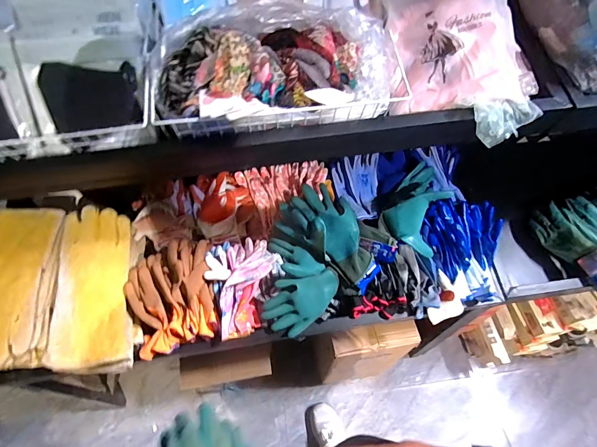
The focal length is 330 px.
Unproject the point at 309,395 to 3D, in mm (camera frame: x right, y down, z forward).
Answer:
(45, 688, 1317)

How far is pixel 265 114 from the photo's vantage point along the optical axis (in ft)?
1.65

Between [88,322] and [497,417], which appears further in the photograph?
[497,417]

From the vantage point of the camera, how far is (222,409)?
124.7 centimetres

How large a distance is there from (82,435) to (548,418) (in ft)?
5.85

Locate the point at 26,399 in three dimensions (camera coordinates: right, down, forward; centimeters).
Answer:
(-105.4, 68.5, 127.1)

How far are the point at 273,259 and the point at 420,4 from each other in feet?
1.83

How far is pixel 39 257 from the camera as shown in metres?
0.74

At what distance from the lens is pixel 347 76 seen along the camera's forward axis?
0.56m

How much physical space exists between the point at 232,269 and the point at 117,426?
984mm

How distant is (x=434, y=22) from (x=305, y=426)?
1.33 meters

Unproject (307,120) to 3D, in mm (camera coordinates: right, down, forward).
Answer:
(14, -165, 542)

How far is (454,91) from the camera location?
571mm

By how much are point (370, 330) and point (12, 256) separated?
87.4cm

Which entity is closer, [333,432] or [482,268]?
[482,268]

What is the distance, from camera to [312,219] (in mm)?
765

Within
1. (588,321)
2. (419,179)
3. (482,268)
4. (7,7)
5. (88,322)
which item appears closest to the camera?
(7,7)

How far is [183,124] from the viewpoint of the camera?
499 millimetres

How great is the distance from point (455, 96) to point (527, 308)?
3.217 ft

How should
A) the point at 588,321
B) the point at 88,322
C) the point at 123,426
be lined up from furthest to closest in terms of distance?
the point at 123,426 → the point at 588,321 → the point at 88,322

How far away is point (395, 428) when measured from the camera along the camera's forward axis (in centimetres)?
124.7

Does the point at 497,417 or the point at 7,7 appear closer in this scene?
the point at 7,7

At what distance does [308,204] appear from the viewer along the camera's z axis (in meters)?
0.78
